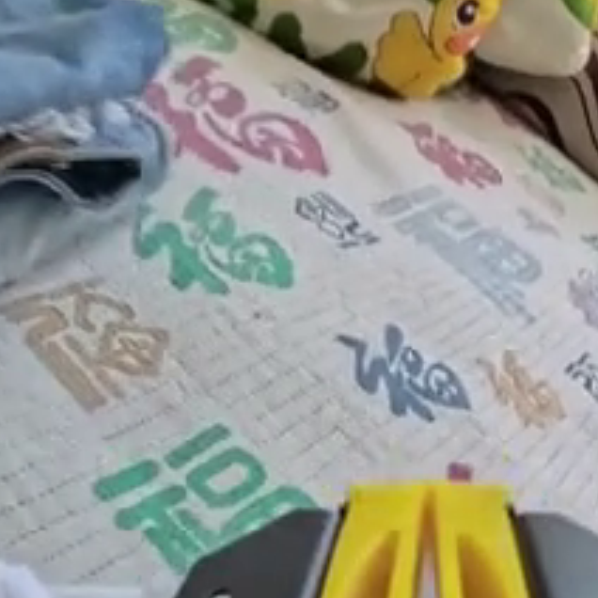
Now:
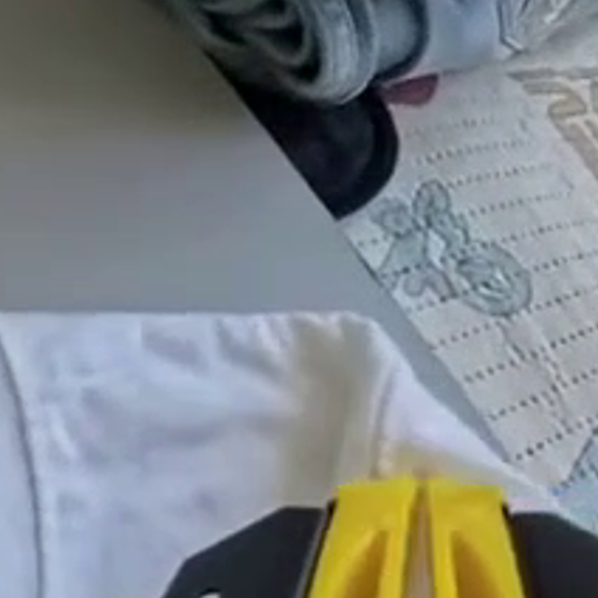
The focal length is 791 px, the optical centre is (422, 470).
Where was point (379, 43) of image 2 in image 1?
out of view
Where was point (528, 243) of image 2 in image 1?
out of view
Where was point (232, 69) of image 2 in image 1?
out of view
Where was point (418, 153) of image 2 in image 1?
out of view
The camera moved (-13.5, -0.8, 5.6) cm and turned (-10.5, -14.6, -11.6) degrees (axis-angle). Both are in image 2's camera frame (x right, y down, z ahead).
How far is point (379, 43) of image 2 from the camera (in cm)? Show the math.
Match in image 1: out of view, so can't triangulate
Depth ~ 23.0 cm
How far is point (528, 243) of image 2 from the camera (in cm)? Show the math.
Match in image 1: out of view, so can't triangulate
Depth ~ 27.6 cm
